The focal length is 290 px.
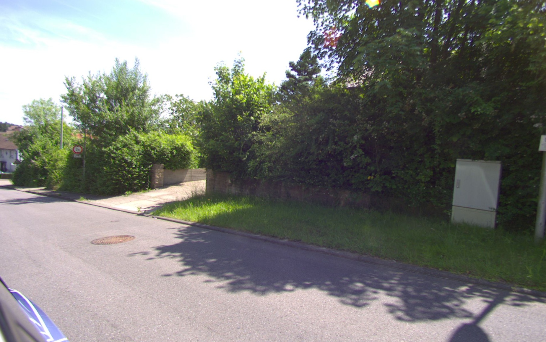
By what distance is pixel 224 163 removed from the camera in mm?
11006

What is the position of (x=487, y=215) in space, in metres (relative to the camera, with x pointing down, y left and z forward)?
(0.86, -4.28, 5.93)

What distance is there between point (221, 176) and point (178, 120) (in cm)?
1222

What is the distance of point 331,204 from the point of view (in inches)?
339

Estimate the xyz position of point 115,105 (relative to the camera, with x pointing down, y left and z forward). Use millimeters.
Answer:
(-3900, 9605, 17904)

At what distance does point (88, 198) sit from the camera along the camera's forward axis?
15423 mm

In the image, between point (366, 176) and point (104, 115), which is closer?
point (366, 176)

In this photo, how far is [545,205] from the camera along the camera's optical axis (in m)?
4.81

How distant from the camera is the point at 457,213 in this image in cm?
631

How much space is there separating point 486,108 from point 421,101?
4.11 ft

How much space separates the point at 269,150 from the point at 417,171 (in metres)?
4.10

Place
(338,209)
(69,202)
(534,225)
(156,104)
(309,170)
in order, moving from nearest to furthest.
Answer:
(534,225)
(338,209)
(309,170)
(69,202)
(156,104)

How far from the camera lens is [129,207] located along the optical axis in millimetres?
11708

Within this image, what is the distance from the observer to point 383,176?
7.93 meters

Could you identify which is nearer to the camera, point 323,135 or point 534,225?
point 534,225

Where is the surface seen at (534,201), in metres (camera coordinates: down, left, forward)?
(0.55, -4.92, 5.60)

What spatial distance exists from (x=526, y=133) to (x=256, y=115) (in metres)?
7.35

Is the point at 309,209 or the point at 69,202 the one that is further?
the point at 69,202

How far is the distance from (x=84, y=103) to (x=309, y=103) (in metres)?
14.1

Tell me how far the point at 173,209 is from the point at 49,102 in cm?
4166

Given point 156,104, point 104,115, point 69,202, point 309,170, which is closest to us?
point 309,170

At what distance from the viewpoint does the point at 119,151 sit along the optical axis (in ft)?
51.7

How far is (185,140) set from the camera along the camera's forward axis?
55.7 feet
